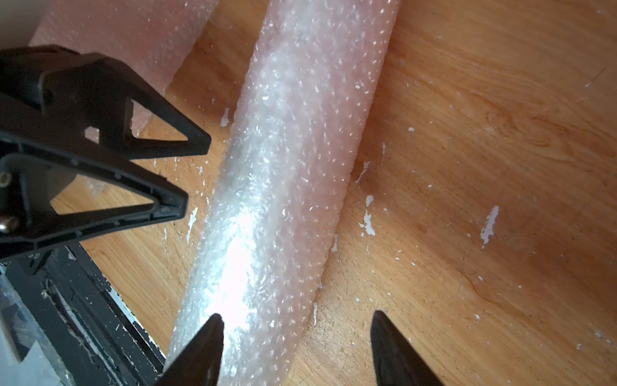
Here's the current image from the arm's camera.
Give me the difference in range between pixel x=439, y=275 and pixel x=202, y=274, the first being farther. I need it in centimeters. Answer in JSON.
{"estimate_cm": 4.3}
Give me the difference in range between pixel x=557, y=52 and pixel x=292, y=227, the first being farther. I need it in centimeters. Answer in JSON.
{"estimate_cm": 3.7}
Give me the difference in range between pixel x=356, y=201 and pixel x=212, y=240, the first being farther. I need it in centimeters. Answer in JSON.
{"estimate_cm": 6.1}
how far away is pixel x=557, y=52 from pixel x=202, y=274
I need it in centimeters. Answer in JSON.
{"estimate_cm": 29.9}
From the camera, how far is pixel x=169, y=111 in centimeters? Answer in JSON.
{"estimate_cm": 16.6}
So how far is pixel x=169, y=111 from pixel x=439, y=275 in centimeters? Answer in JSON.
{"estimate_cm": 23.5}
